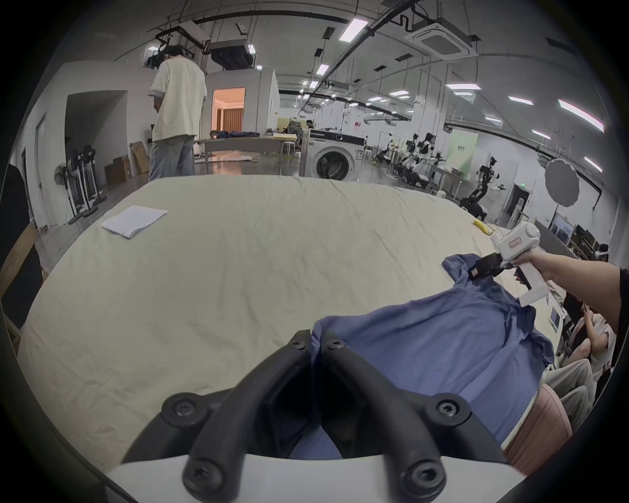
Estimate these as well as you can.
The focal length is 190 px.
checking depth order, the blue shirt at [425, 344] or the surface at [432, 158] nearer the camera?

The blue shirt at [425, 344] is the nearer one.

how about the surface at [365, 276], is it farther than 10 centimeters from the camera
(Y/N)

Y

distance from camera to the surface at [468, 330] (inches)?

Around 7.3 inches.

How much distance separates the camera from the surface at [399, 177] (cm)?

507.0 centimeters.

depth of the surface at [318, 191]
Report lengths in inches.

Estimated at 28.5 inches.

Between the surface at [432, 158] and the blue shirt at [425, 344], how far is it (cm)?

About 554.2 centimeters.

